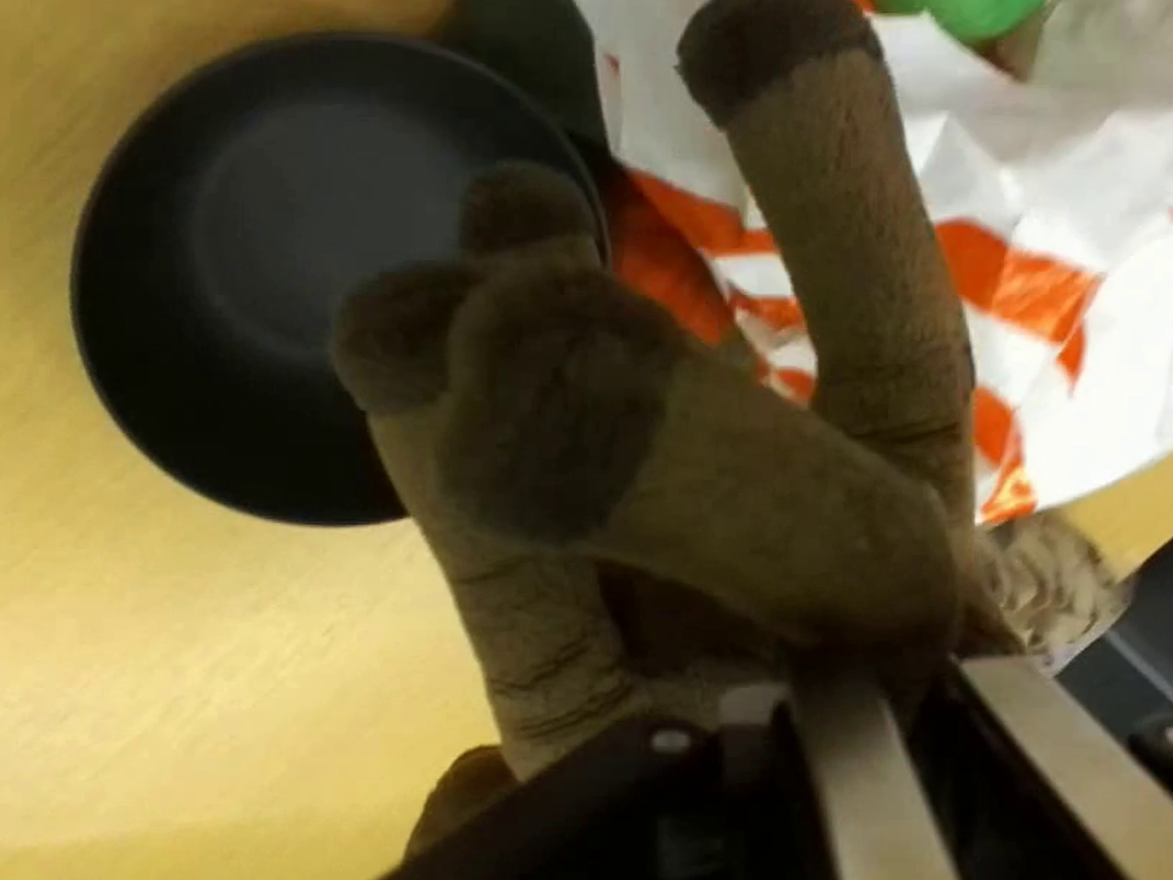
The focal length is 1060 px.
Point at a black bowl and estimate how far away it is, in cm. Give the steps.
Position in the image: (288, 172)
Opposite edges: (166, 469), (449, 52)
Size in pixels = sqrt((449 - 166)**2 + (469 - 52)**2) = 504 px
Physical size ~ 16.3 cm
Distance from the camera = focal length * physical size / size in pixels = 1060 * 16.3 / 504 = 34.3 cm
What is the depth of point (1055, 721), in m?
0.120
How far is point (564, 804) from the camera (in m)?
0.106
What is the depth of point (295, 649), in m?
0.504
